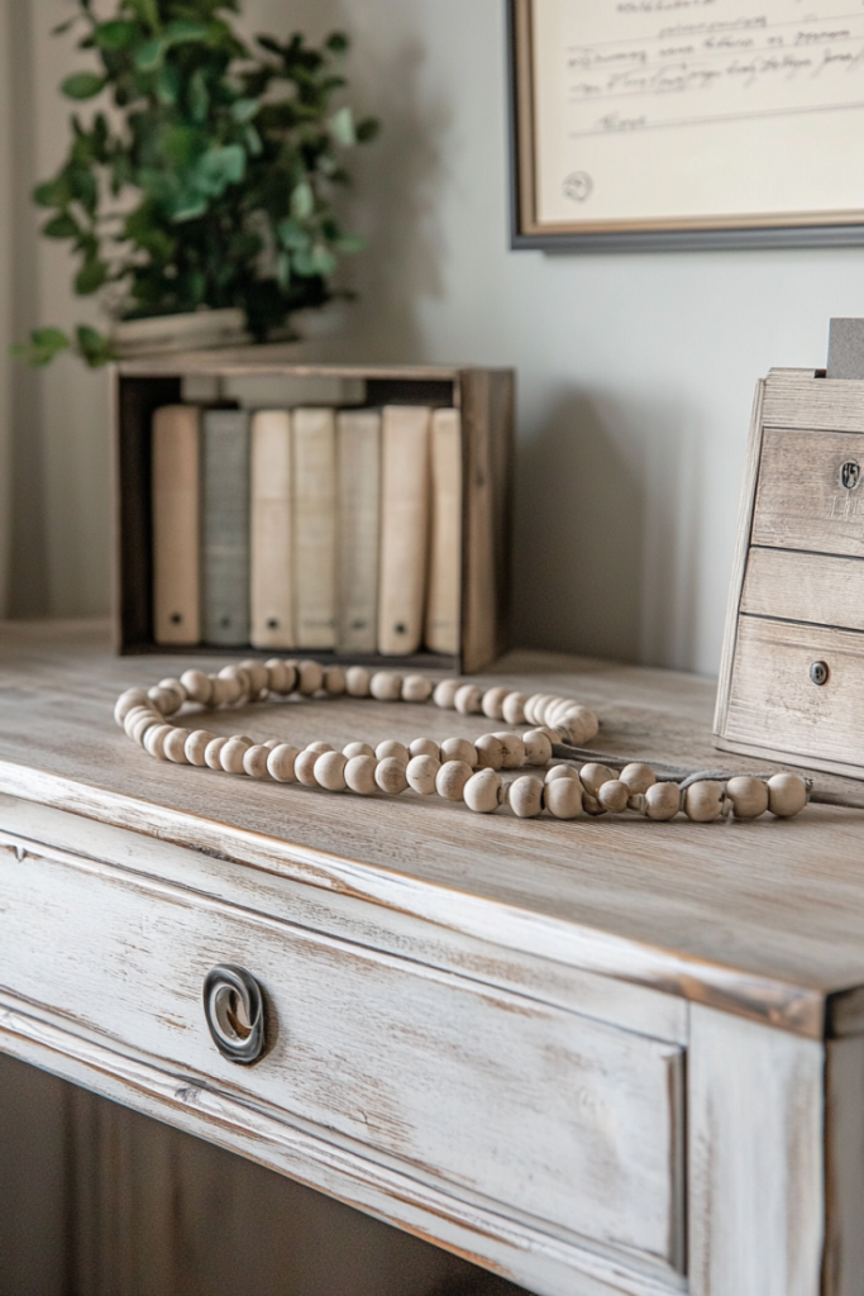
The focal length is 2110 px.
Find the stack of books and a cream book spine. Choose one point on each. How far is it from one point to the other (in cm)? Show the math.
Stack of books: pixel (308, 529), depth ≈ 163.1 cm
Cream book spine: pixel (404, 528), depth ≈ 160.8 cm
Gap in the image plane ≈ 7.6 cm
Depth gap = 163.1 - 160.8 = 2.3 cm
Straight-line distance = √(gap in the image plane² + depth gap²) = √(7.6² + 2.3²) = 7.9 cm
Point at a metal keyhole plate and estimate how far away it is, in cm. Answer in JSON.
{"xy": [234, 1014], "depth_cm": 124.6}
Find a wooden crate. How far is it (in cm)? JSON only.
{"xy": [372, 389], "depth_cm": 173.5}
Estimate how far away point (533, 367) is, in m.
1.71
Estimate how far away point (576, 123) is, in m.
1.61
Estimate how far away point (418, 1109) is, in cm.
116.3
